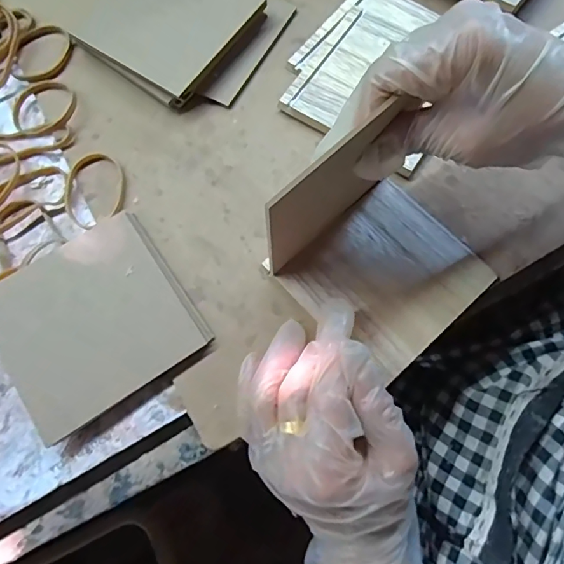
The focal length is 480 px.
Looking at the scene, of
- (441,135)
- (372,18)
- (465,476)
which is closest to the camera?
(441,135)

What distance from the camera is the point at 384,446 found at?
248 millimetres

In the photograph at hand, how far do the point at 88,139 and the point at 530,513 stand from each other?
0.39 meters

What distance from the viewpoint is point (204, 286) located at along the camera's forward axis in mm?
310

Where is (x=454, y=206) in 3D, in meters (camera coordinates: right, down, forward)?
(0.116, -0.051, 0.318)

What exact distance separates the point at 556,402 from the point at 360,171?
205 mm

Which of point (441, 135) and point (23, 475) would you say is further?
point (23, 475)

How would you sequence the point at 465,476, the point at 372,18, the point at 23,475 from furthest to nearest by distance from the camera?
1. the point at 372,18
2. the point at 465,476
3. the point at 23,475

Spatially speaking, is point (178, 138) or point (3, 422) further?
point (178, 138)

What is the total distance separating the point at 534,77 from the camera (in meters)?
0.20

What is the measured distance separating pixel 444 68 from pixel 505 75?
2.6cm

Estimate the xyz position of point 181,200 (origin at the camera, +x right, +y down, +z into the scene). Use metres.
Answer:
(-0.070, -0.056, 0.329)

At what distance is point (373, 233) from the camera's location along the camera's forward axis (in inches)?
12.29

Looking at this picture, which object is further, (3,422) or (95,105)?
(95,105)

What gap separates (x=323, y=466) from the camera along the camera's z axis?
9.12 inches

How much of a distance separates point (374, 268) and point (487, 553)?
18.2cm

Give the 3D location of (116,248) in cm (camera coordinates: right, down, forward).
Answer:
(-10.7, -2.2, 30.9)

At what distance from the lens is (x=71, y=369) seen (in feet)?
0.96

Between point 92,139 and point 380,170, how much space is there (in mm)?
213

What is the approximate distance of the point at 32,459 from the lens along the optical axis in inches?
11.32

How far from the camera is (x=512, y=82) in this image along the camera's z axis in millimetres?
200

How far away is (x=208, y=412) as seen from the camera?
28.8 cm

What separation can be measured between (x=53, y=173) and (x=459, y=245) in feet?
0.94
